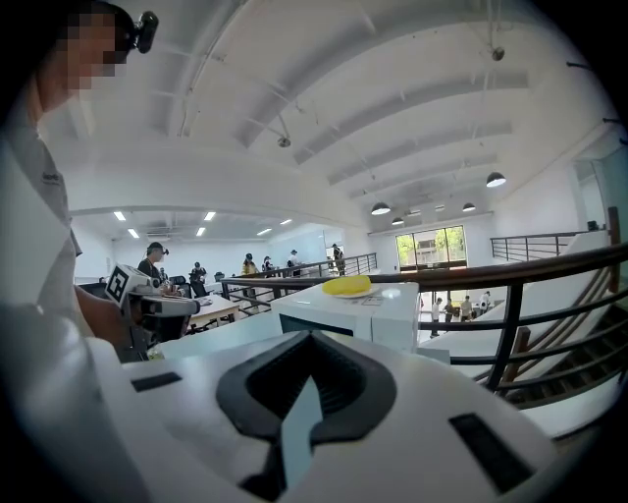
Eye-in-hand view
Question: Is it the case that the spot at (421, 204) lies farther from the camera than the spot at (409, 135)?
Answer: Yes.

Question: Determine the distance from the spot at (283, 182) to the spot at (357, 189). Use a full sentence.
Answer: The straight-line distance between the spot at (283, 182) and the spot at (357, 189) is 3.1 metres.

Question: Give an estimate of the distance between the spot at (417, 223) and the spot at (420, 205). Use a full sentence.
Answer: The segment joining the spot at (417, 223) and the spot at (420, 205) has a length of 0.7 metres.

